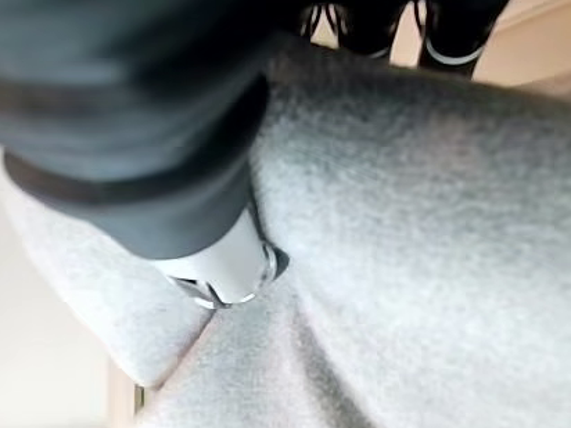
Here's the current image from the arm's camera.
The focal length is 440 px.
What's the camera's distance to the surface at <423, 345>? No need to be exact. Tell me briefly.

Somewhere near 95 mm.

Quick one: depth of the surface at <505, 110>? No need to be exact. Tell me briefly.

About 81 mm.

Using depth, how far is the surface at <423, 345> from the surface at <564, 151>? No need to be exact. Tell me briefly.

Approximately 46 mm.

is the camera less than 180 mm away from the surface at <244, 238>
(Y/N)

Y.

